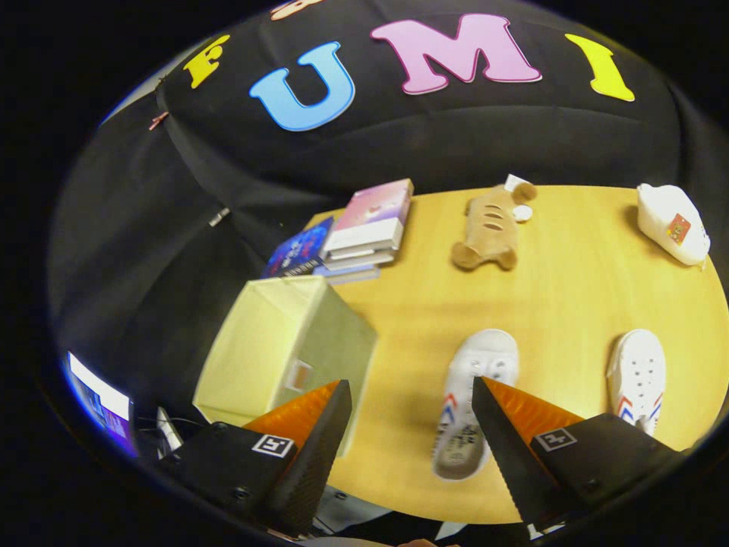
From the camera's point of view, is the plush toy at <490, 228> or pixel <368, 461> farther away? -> the plush toy at <490, 228>
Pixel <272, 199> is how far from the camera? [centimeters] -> approximately 100.0 centimeters
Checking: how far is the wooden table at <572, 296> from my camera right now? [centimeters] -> approximately 28.0 centimeters
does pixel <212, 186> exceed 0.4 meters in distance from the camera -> yes
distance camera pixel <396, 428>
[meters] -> approximately 0.289 meters
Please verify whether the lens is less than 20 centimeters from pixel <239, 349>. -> no
